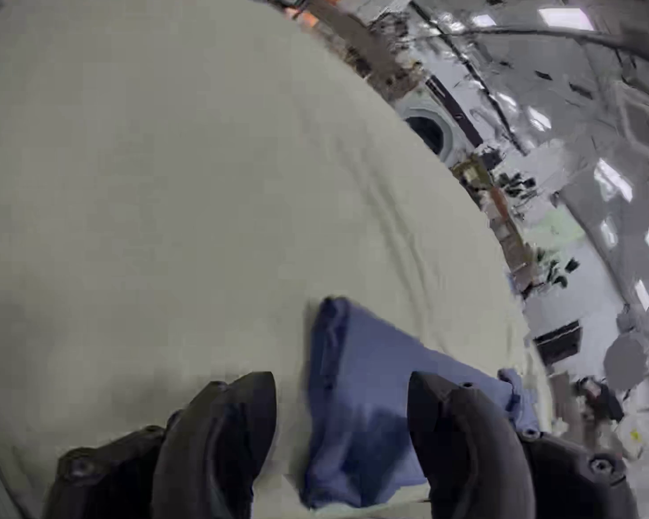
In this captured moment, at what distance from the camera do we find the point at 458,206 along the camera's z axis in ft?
2.233

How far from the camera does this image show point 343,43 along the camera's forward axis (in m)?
1.485

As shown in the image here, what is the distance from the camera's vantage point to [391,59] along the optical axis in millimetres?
1205

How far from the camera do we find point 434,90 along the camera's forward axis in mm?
1203

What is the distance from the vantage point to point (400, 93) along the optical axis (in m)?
1.302

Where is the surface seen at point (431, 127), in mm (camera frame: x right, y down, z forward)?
(687, -872, 1409)

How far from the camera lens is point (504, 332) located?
1.740ft

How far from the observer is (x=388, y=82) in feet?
4.645

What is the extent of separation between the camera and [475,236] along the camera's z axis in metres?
0.692

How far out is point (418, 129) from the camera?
1.442 metres

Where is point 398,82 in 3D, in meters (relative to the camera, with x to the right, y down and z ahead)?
(0.465, -1.155, 1.338)

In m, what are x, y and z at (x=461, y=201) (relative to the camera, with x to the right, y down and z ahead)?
(0.469, -0.202, 0.775)
